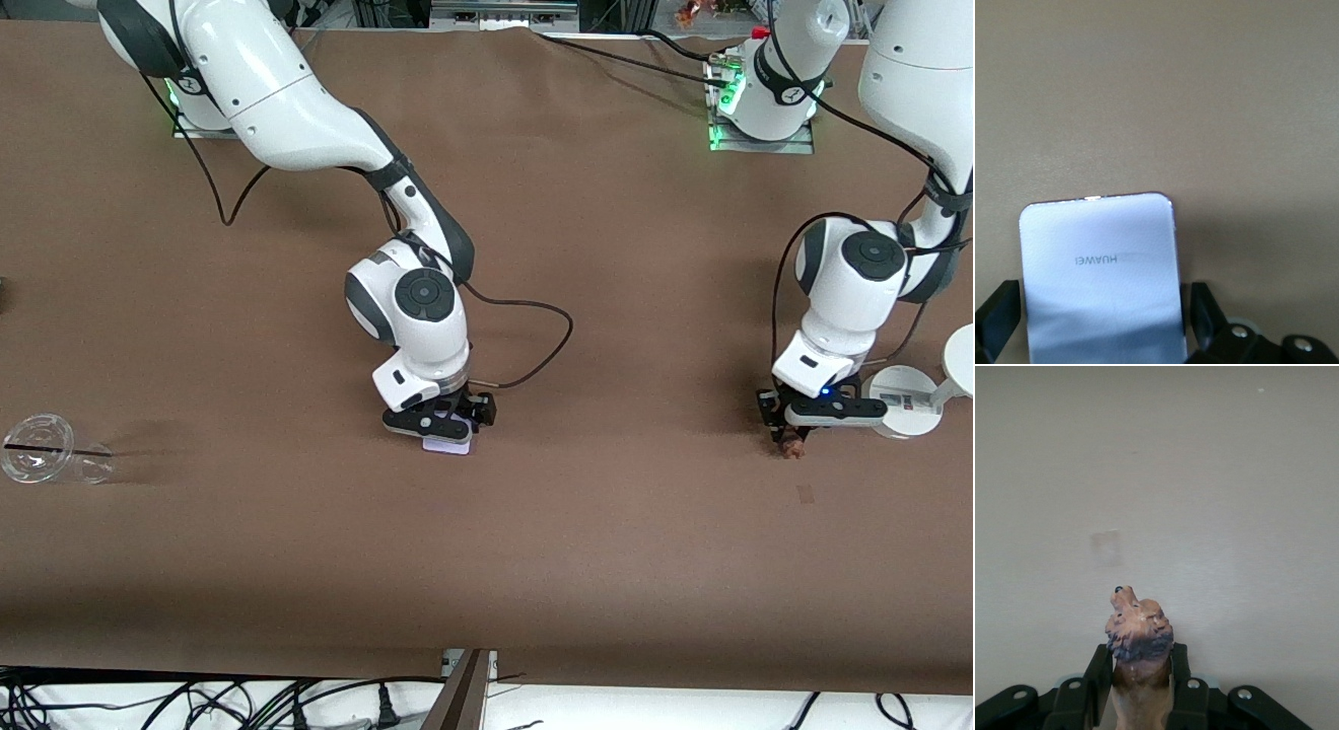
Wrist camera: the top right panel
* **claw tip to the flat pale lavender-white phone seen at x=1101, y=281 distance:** 0.028 metres
